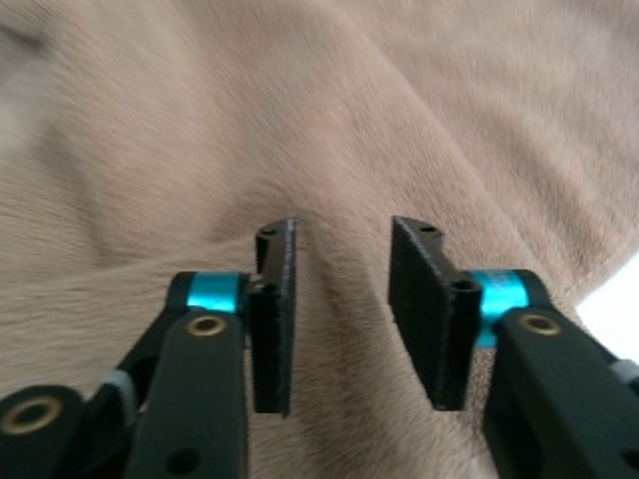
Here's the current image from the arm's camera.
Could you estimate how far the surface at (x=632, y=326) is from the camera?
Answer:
0.160 m from the camera.
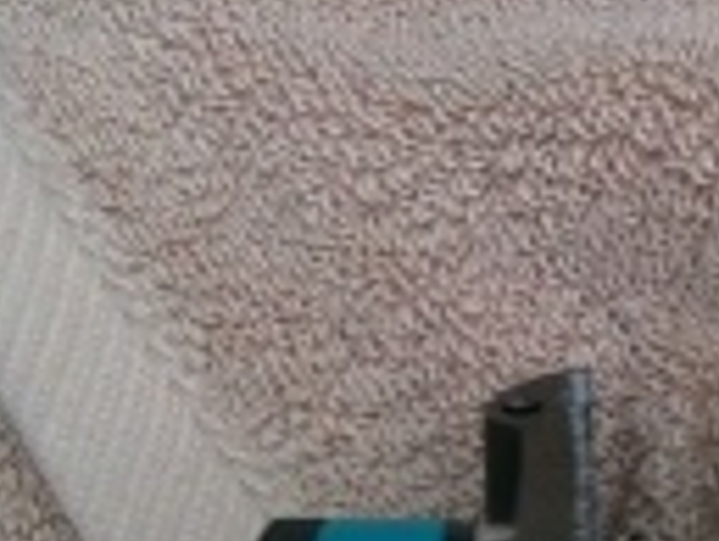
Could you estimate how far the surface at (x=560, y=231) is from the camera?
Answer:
0.115 m from the camera.
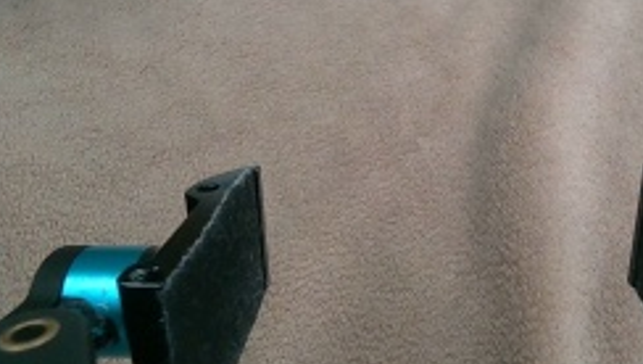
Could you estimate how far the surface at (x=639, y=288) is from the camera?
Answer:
0.101 m from the camera.
